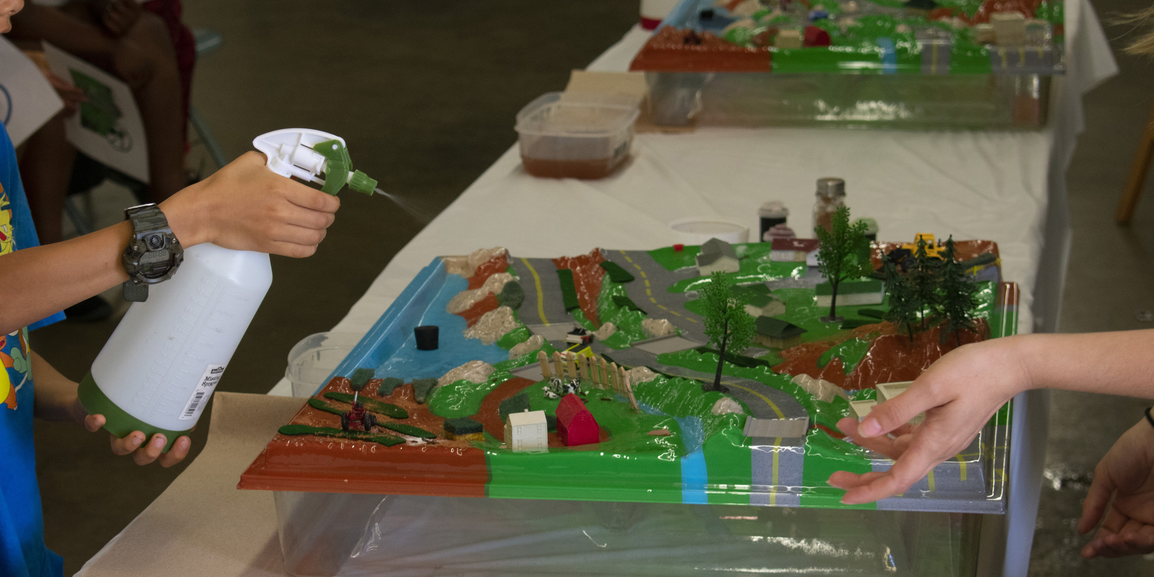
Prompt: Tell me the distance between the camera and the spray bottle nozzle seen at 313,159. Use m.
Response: 1.09 meters

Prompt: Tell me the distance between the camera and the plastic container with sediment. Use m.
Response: 2.24 meters

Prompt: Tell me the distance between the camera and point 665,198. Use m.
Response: 2.20 meters

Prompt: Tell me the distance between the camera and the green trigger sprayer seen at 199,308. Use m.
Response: 1.08 meters

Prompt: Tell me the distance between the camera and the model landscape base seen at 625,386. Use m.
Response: 1.35 meters

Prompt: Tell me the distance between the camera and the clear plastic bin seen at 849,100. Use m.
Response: 2.46 meters

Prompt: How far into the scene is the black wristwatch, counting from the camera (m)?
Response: 1.04 meters

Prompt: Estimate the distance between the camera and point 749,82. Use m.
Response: 2.47 meters

